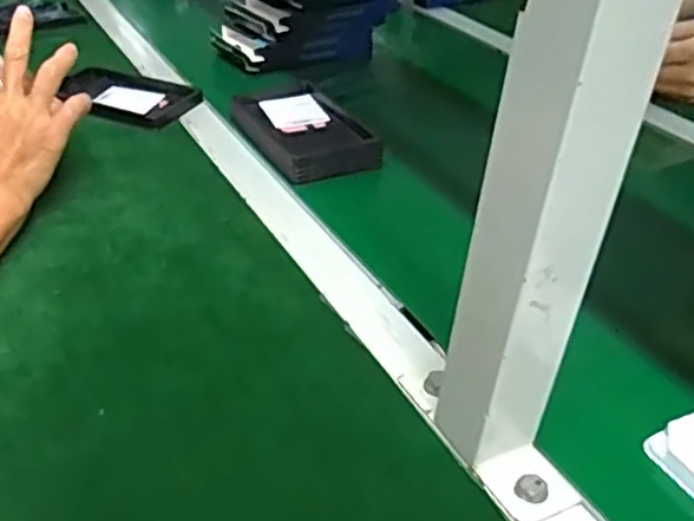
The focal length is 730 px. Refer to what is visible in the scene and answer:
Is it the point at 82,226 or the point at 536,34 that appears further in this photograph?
the point at 82,226

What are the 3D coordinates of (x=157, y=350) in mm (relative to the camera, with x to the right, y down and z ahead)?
(-123, 58, 459)

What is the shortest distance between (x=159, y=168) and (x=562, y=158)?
45.4cm

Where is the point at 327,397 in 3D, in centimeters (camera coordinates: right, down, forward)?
(-1.2, 8.3, 43.7)

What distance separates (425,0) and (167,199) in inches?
26.93

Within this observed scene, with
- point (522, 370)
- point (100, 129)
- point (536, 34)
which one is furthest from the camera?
point (100, 129)

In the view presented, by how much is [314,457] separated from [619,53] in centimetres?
24.6

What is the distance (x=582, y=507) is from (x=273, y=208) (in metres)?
0.35

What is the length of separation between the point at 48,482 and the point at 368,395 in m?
0.19

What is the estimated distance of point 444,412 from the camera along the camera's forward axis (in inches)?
16.47

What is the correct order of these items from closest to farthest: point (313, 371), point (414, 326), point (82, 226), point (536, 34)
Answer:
point (536, 34)
point (313, 371)
point (414, 326)
point (82, 226)

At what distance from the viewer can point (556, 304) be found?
352 mm

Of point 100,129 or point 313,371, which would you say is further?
point 100,129

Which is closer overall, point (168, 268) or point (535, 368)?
point (535, 368)

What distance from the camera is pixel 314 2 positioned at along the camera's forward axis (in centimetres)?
85.9

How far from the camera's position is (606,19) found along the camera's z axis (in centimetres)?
27.2

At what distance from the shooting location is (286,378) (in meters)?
0.45

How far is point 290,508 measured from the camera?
0.37 meters

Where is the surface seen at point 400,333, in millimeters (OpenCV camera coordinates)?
(35, 50, 498)

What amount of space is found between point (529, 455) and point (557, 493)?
0.03 meters

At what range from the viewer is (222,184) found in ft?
2.11

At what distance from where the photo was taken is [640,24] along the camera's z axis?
0.911ft

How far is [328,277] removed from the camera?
0.54m
